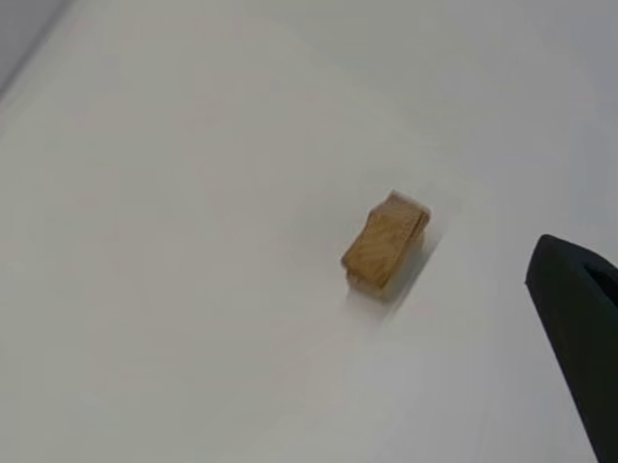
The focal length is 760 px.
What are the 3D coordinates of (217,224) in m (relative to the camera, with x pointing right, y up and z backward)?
(-0.072, 0.005, -0.584)

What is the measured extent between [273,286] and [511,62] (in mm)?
246

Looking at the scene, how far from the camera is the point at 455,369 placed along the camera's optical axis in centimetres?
51.5

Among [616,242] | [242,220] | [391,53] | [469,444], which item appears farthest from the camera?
[391,53]

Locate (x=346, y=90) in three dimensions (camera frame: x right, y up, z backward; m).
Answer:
(0.027, 0.109, -0.616)

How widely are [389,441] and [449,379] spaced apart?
0.06 m

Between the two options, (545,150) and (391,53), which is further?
(391,53)

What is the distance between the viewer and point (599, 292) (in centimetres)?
11.0

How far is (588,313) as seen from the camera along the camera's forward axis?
111 millimetres

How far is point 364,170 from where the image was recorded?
0.58 metres

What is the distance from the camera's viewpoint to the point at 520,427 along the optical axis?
49.5 centimetres

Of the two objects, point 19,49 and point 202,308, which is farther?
point 19,49

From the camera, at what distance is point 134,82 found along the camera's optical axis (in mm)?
652

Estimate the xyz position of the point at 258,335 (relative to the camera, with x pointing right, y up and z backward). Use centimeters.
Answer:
(-3.7, -7.6, -54.2)

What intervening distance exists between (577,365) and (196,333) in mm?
457

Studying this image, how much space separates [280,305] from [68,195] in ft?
0.69

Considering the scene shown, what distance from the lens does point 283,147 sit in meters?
0.60

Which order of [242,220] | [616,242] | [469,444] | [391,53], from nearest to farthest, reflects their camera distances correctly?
[469,444] < [616,242] < [242,220] < [391,53]

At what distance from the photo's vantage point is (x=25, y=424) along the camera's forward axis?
539 millimetres

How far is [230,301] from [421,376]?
0.15 meters

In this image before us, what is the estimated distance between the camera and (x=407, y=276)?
21.50 inches

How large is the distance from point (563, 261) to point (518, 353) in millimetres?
414

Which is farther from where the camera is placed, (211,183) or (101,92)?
(101,92)
